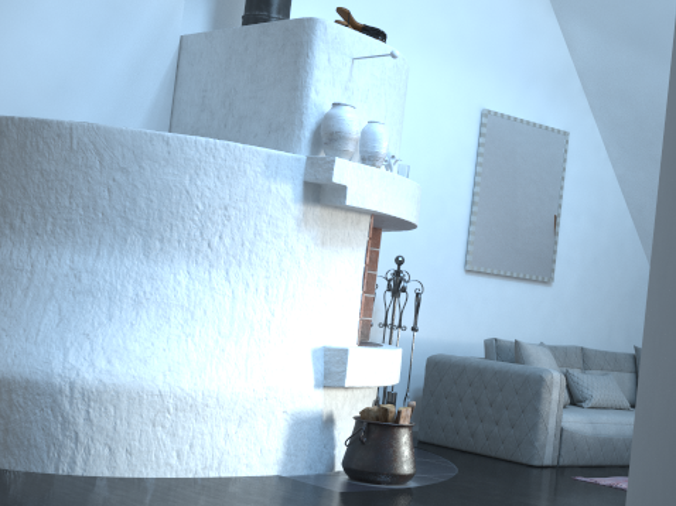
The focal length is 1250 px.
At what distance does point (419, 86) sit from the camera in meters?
8.73

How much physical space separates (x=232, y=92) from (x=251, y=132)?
304mm

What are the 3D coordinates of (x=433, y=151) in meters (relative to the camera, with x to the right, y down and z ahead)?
(0.68, -0.72, 8.84)

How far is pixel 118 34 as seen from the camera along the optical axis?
7018mm

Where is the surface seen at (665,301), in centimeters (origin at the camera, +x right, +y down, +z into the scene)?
(66, 10, 249)

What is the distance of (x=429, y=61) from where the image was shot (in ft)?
28.8

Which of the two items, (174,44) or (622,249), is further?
(622,249)

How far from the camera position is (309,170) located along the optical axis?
6.32 meters

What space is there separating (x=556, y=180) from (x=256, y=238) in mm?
4079

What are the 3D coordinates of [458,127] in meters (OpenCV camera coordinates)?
(0.87, -0.90, 9.00)

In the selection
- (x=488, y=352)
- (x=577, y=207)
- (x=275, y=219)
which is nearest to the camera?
(x=275, y=219)

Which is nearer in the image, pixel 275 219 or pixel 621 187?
pixel 275 219

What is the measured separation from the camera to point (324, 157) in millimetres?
6263

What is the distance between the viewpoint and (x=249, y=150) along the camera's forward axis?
20.2 ft

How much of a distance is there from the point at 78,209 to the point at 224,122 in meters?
1.15

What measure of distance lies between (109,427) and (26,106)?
6.50ft

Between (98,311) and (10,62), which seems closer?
(98,311)

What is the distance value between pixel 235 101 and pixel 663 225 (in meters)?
4.42

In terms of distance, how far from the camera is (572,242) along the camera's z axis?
9849 mm

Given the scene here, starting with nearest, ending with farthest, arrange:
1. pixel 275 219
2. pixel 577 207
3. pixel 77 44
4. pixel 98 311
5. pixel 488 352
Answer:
1. pixel 98 311
2. pixel 275 219
3. pixel 77 44
4. pixel 488 352
5. pixel 577 207

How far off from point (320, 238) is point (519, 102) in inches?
137

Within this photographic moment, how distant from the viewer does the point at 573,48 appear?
9684 mm

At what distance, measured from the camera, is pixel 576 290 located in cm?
991
